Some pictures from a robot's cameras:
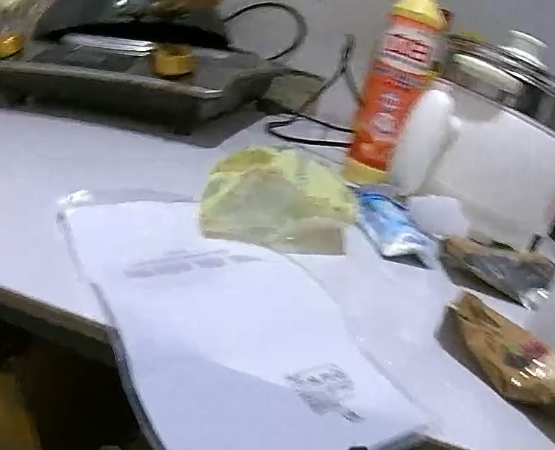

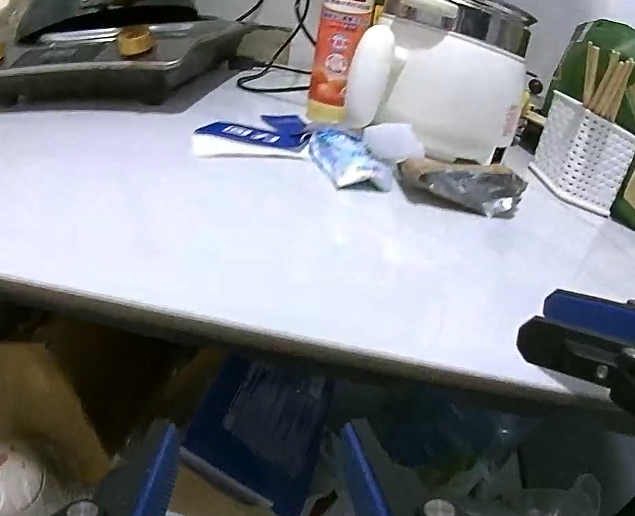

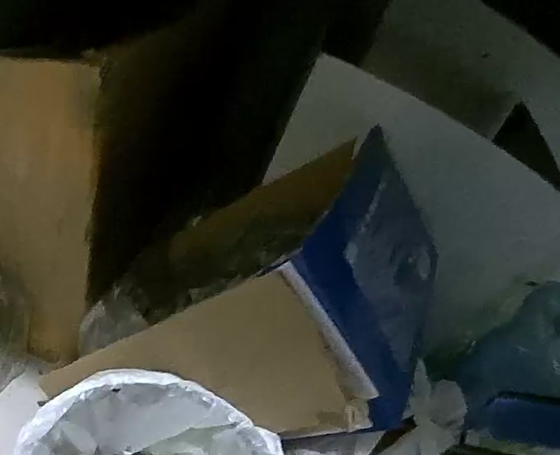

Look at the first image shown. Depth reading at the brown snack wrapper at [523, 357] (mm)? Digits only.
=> 225
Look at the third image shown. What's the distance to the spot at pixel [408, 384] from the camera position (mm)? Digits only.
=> 431
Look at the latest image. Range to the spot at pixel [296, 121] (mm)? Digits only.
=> 584
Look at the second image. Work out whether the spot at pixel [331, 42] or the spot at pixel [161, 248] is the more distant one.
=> spot at pixel [331, 42]
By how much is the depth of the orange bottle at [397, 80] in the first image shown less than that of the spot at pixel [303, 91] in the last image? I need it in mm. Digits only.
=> 139
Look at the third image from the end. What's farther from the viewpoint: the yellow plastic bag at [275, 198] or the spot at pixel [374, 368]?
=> yellow plastic bag at [275, 198]
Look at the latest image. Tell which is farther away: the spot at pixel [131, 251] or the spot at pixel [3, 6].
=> spot at pixel [131, 251]
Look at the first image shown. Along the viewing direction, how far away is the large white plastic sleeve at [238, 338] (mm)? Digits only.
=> 196
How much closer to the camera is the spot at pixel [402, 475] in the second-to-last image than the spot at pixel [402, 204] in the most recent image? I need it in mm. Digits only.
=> 457
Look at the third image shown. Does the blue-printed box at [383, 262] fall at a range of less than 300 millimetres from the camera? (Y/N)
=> N.
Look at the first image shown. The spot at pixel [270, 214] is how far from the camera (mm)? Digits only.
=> 270
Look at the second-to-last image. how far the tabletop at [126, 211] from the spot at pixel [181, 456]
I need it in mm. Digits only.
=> 289
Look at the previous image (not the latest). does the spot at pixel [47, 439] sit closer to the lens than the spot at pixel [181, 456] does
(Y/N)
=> N.
